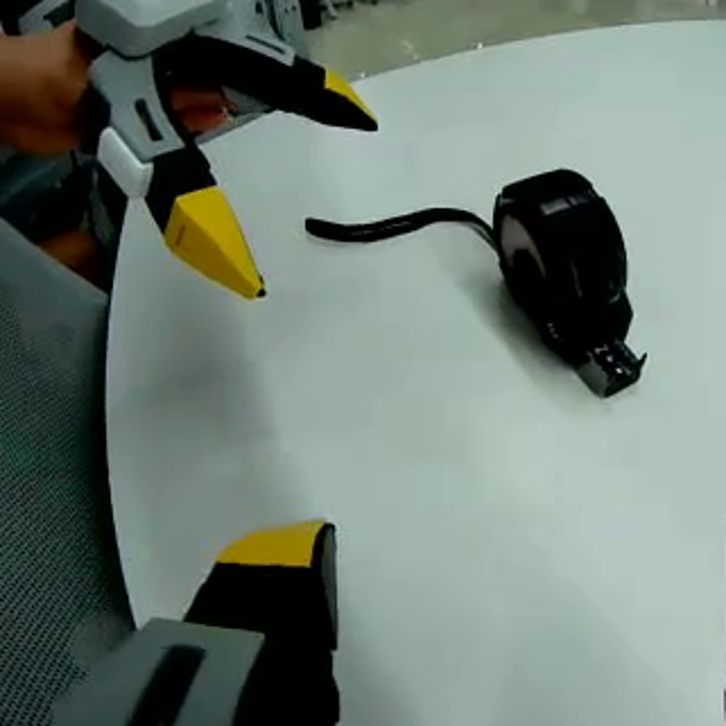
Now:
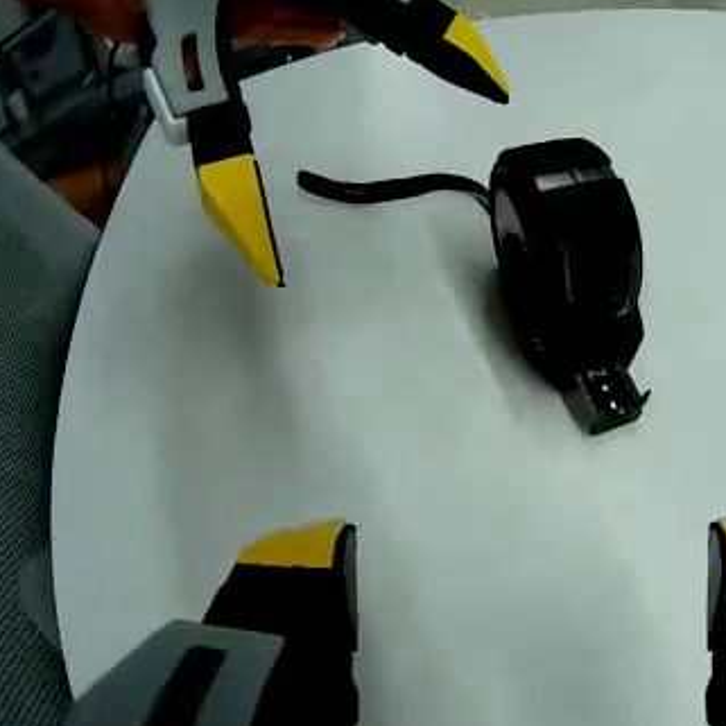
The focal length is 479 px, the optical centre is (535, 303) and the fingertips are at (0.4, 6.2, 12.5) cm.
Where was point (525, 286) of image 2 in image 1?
[534, 290]
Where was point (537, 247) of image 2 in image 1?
[548, 257]
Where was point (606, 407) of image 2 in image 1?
[613, 373]
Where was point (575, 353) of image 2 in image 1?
[582, 336]
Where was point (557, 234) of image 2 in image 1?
[561, 246]
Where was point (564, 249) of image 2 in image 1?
[570, 256]
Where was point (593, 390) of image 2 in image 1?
[601, 361]
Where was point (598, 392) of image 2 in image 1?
[605, 362]
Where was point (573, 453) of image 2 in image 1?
[593, 413]
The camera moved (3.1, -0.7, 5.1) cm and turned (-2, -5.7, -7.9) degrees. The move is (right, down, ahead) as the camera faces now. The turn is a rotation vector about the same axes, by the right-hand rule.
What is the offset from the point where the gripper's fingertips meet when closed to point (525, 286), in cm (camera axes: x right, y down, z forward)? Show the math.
Same point in image 1: (534, 290)
Lens distortion: small
With the camera's turn undone = (534, 290) rotated by (2, 5.7, 7.9) degrees = (585, 276)
Disparity in x = 585 - 525 = 60 px
Pixels from centre = 585 - 535 = 50 px
Depth = (focal length × move right - pixels from centre × move ahead) / disparity = (479 × 3.1 - 50 × 5.1) / 60 = (1484.9 - 255) / 60 = 1229.9 / 60 = 20.5 cm
Right of the camera = (x - centre x) × depth / focal length = (525 - 535) × 20.5 / 479 = -0.4 cm
Down from the camera = (y - centre y) × depth / focal length = (286 - 303) × 20.5 / 479 = -0.7 cm
Offset = (right, down, depth) - fingertips = (-0.4, -0.7, 20.5) - (0.4, 6.2, 12.5) = (-0.8, -6.9, 8.0) cm
Between the fingers? no
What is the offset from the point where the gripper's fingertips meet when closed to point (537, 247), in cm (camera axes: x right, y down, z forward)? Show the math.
Same point in image 1: (548, 257)
Lens distortion: small
With the camera's turn undone = (548, 257) rotated by (2, 5.7, 7.9) degrees = (603, 245)
Disparity in x = 603 - 537 = 66 px
Pixels from centre = 603 - 535 = 68 px
Depth = (focal length × move right - pixels from centre × move ahead) / disparity = (479 × 3.1 - 68 × 5.1) / 66 = (1484.9 - 346.8) / 66 = 1138.1 / 66 = 17.2 cm
Right of the camera = (x - centre x) × depth / focal length = (537 - 535) × 17.2 / 479 = 0.1 cm
Down from the camera = (y - centre y) × depth / focal length = (247 - 303) × 17.2 / 479 = -2.0 cm
Offset = (right, down, depth) - fingertips = (0.1, -2.0, 17.2) - (0.4, 6.2, 12.5) = (-0.3, -8.2, 4.7) cm
Between the fingers? no
